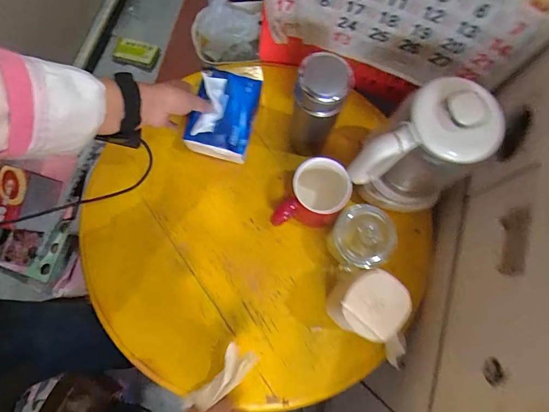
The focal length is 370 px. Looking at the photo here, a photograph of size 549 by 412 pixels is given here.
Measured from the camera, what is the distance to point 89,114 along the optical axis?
0.39 meters

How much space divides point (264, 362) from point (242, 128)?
368 mm

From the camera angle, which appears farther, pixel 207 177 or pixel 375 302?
pixel 207 177

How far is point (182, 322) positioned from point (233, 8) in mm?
623

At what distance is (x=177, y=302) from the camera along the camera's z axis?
23.02 inches

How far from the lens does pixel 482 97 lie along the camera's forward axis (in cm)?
40.4

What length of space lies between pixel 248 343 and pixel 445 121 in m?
0.42

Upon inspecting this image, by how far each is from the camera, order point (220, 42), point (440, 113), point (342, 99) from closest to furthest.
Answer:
point (440, 113) < point (342, 99) < point (220, 42)

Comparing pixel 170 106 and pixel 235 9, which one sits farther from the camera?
pixel 235 9

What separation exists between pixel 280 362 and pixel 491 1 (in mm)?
560

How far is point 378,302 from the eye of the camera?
0.45 metres

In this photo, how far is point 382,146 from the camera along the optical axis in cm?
44.8

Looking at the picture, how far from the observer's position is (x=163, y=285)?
588 millimetres

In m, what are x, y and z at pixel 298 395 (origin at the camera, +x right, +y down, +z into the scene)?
(0.037, 0.288, 0.554)

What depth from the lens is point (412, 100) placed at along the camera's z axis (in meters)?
0.45

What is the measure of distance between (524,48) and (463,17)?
0.286ft

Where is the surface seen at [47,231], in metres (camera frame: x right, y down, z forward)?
(-0.712, 0.081, 1.146)

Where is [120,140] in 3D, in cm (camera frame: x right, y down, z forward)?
(-20.8, -8.9, 49.3)

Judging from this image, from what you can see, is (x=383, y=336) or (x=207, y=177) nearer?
(x=383, y=336)

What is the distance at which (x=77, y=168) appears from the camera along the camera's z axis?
1.14 metres

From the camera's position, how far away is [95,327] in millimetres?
661

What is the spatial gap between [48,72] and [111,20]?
48.76 inches

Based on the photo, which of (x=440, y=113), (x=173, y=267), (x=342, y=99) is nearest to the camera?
(x=440, y=113)
